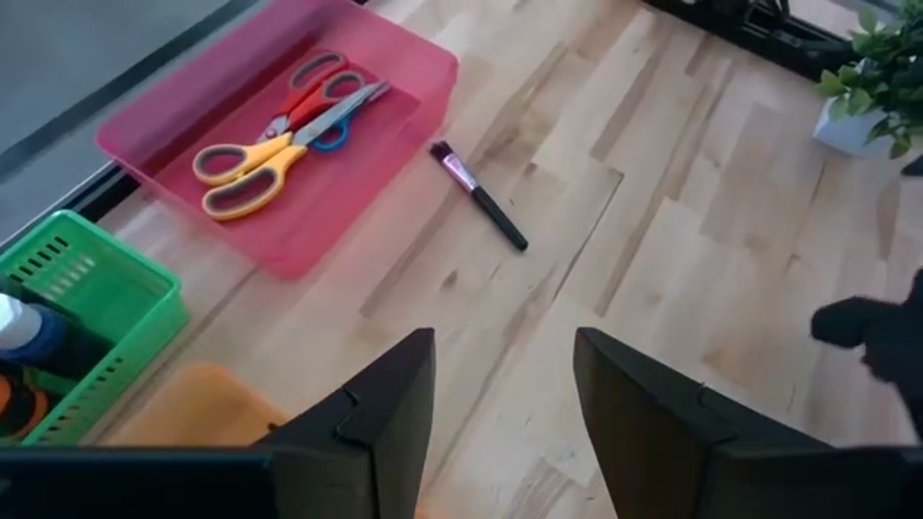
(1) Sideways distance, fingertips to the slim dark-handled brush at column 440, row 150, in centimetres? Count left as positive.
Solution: +3.6
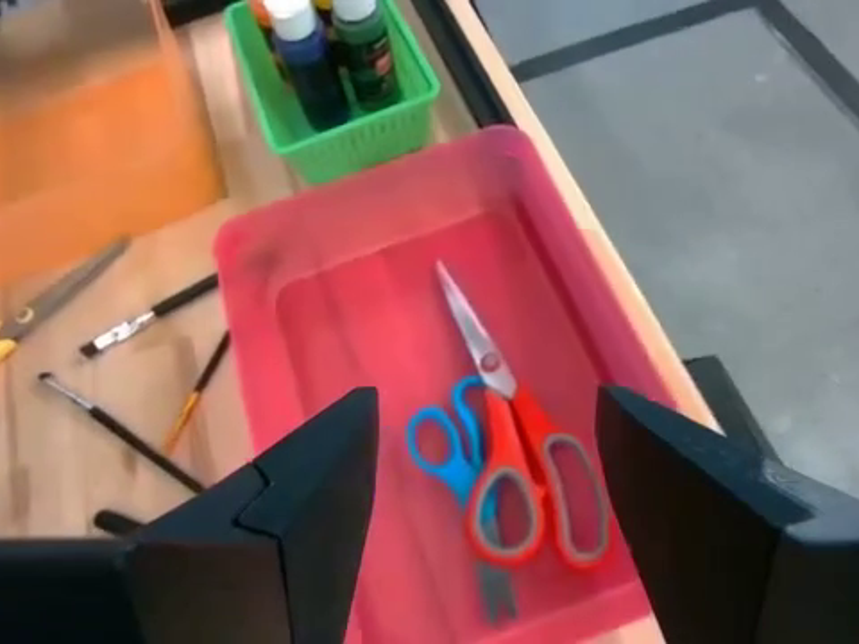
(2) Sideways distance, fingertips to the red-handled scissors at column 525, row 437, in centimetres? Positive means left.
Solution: -3.2
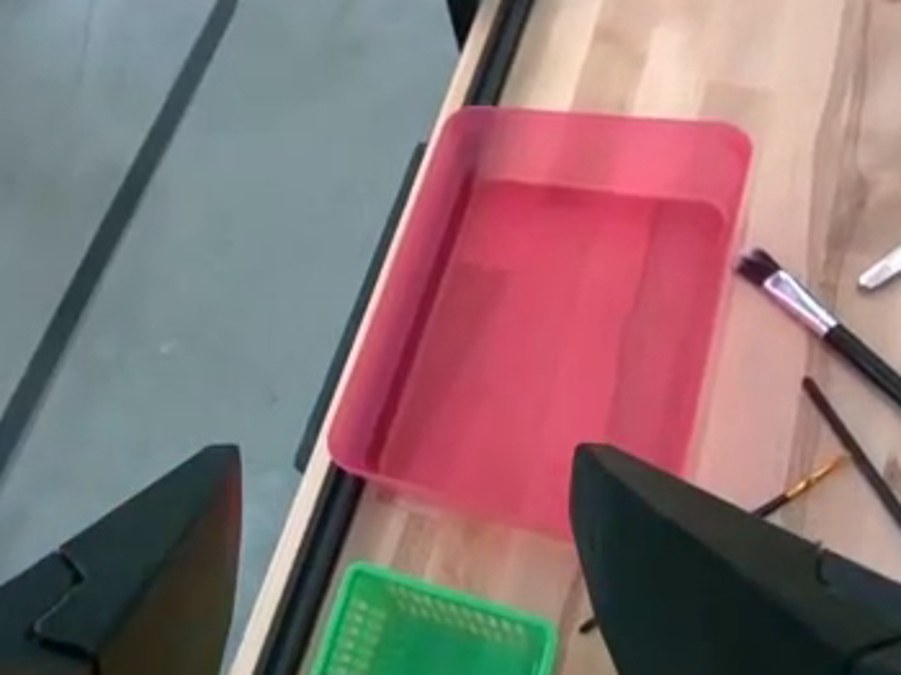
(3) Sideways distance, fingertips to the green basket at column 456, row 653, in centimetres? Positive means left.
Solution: -5.6
